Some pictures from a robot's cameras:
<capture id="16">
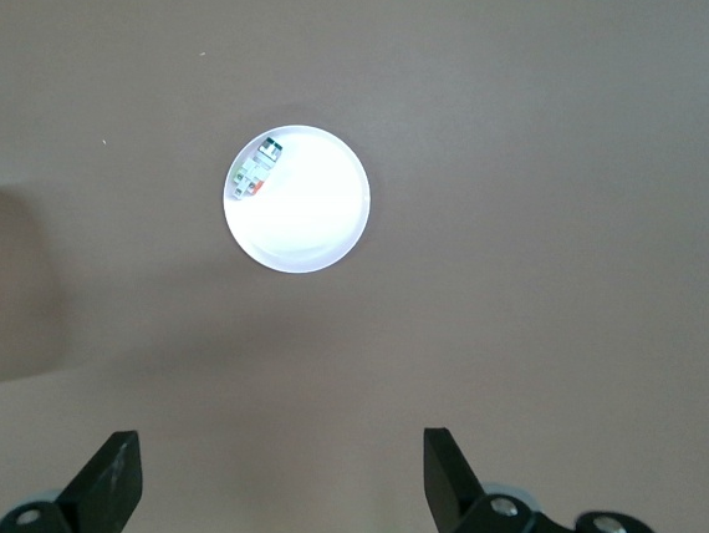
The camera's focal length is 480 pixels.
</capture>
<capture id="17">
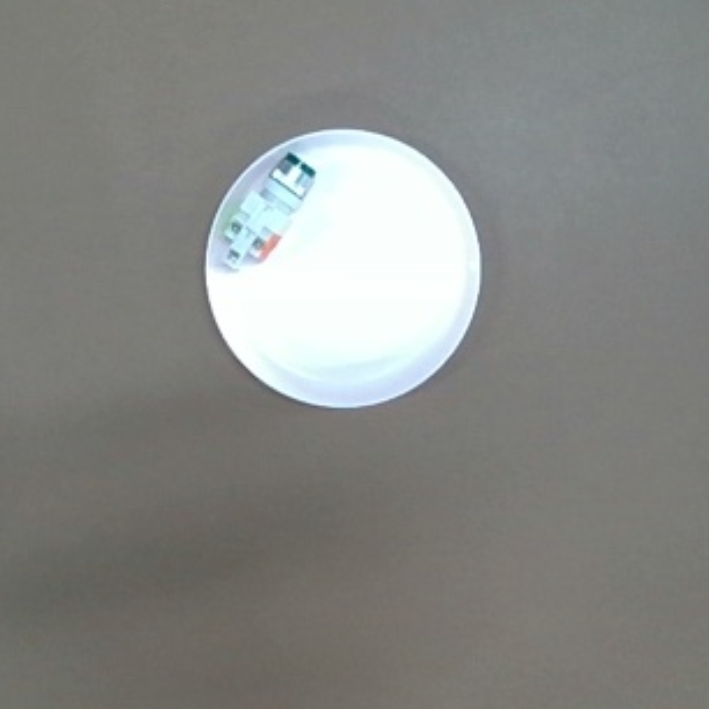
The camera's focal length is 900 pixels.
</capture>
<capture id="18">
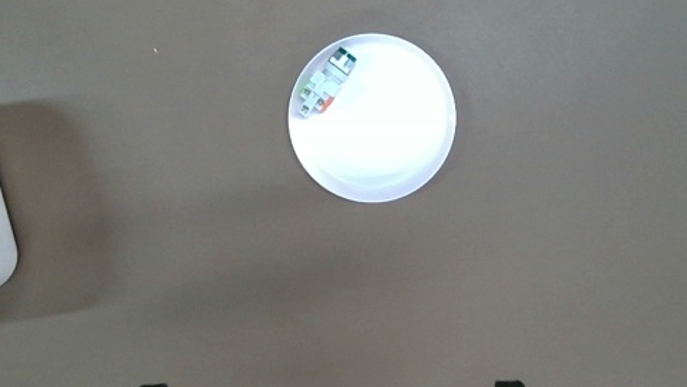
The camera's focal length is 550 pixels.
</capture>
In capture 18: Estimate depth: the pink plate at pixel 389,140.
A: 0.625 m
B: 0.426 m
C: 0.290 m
A
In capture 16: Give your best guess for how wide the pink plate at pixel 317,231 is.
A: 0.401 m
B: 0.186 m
B
